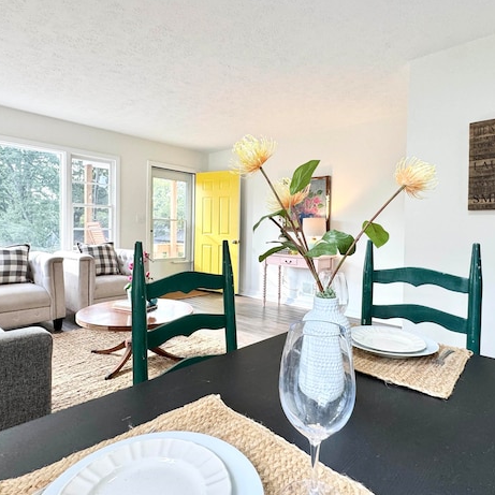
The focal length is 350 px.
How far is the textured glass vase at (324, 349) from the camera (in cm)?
51.2
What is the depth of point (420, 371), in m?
0.886
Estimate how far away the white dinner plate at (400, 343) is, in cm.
95.7
